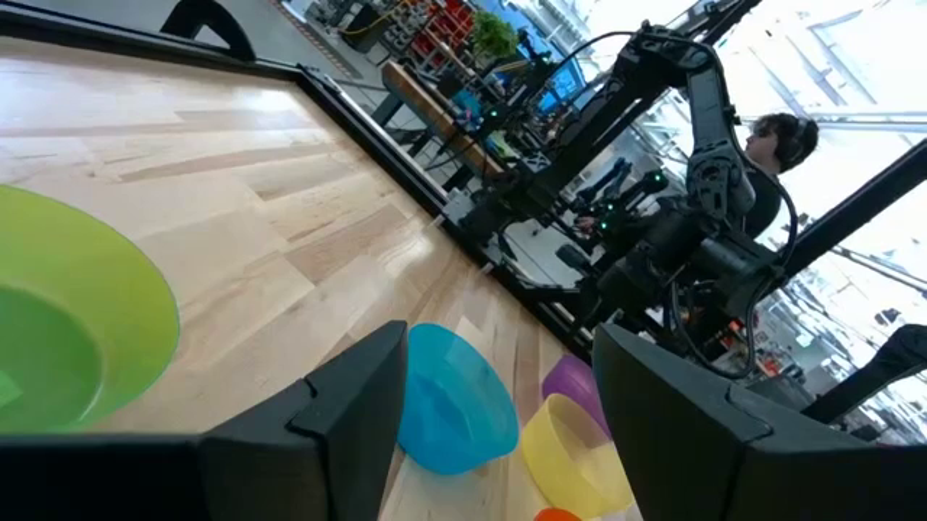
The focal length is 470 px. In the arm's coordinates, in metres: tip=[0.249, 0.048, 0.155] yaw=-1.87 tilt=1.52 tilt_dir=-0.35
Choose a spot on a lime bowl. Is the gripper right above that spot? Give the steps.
Lime bowl: at (73, 319)
Where the gripper would land: below the image
Offset right in the image ~ -0.112 m
Offset up in the image ~ 0.102 m
Image right, in the arm's axes = (cos(yaw), sin(yaw)) = (cos(-1.87), sin(-1.87)) = (-0.295, -0.956)
Image up, in the arm's axes = (-sin(yaw), cos(yaw)) = (0.956, -0.295)
Move = offset right * image right + offset up * image up = -0.112 * (-0.295, -0.956) + 0.102 * (0.956, -0.295) = (0.131, 0.077) m
New position = tip + move = (0.249, 0.048) + (0.131, 0.077) = (0.380, 0.125) m
Length of the move = sqrt(0.131**2 + 0.077**2) = 0.152 m
Lined up (within 0.02 m)? 0.152 >= 0.02, so no
